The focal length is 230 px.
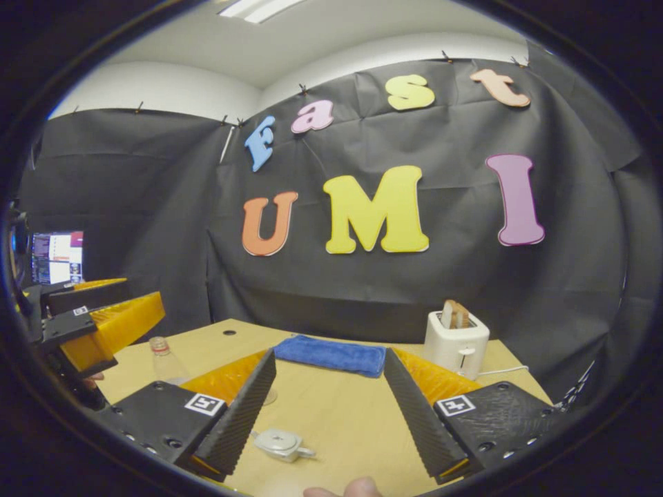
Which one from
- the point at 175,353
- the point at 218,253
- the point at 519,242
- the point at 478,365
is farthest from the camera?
the point at 218,253

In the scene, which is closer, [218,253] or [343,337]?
[343,337]

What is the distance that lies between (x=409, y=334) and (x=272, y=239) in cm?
63.8

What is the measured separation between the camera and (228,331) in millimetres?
751

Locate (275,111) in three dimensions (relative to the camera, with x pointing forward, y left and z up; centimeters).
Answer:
(106.5, 34.1, 94.3)

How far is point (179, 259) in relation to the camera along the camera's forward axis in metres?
0.941

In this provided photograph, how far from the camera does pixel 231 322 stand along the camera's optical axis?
85.4 cm

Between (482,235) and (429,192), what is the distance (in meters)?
0.204

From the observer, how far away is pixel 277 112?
1.052 meters

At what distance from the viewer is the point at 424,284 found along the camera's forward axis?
0.573 m

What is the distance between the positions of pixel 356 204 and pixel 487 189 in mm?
415

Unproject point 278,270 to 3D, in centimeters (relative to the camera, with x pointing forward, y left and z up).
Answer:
(81.8, 20.0, -9.3)

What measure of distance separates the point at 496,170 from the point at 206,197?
133.4 cm

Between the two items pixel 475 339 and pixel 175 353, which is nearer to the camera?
pixel 475 339

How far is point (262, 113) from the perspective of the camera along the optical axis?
1.139m

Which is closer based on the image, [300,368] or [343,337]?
[300,368]

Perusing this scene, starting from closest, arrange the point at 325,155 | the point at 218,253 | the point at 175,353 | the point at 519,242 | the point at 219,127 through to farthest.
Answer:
the point at 519,242 → the point at 175,353 → the point at 325,155 → the point at 218,253 → the point at 219,127

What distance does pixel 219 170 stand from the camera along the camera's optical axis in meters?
1.159

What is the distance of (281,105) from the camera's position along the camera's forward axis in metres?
1.050

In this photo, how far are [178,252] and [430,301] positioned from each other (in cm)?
114.1

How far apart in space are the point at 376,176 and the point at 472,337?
1.923ft

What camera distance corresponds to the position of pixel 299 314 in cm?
77.4

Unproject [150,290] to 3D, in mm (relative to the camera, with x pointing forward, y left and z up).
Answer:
(809, 903, -232)
